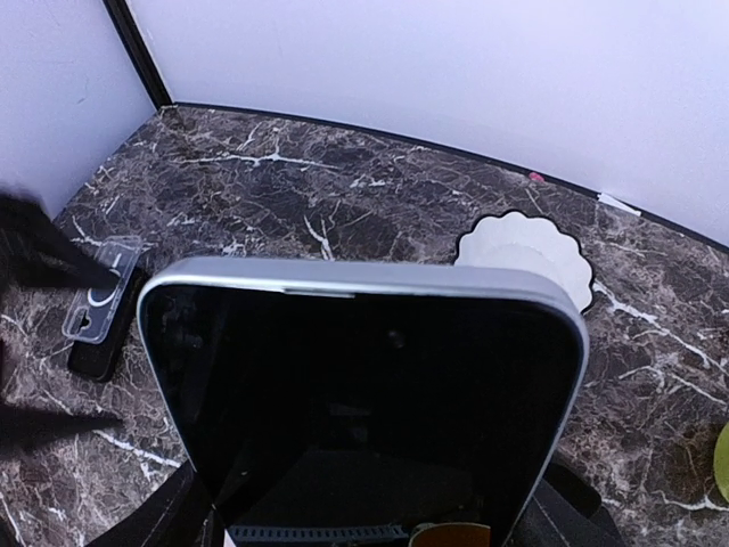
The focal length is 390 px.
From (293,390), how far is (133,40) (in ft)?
2.676

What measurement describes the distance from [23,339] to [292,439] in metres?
0.578

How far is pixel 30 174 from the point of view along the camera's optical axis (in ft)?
1.674

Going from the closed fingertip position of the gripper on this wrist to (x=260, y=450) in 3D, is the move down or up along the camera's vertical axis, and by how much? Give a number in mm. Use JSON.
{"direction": "up", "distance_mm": 18}

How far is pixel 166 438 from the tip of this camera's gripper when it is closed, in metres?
0.316

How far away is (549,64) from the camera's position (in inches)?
13.89

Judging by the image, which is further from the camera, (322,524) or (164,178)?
(164,178)

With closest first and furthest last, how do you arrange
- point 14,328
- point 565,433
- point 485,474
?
1. point 485,474
2. point 565,433
3. point 14,328

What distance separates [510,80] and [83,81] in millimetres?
713

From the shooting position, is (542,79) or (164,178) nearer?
(542,79)

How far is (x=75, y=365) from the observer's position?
376 mm

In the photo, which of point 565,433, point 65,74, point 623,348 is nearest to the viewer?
point 565,433

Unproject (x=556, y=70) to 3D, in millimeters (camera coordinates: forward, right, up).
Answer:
(354, 225, 227)

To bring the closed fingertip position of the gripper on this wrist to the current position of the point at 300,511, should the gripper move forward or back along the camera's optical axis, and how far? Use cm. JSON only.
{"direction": "back", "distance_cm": 1.8}

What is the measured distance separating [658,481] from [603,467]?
6.5 cm

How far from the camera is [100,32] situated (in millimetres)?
527

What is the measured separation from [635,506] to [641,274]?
249 mm

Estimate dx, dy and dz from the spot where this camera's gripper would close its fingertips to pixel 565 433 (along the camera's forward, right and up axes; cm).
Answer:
(19.5, 18.5, -8.7)

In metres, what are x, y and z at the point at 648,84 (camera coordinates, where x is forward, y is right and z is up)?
(0.302, 0.317, 0.204)

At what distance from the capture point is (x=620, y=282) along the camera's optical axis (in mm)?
357

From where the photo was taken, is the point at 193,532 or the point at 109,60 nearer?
the point at 193,532

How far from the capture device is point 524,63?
36.7 cm

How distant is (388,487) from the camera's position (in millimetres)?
70

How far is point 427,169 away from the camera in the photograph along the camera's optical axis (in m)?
0.475

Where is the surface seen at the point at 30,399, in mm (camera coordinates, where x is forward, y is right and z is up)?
(361, -412, -159)

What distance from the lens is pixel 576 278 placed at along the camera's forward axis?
331mm

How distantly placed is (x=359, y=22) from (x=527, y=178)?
289mm
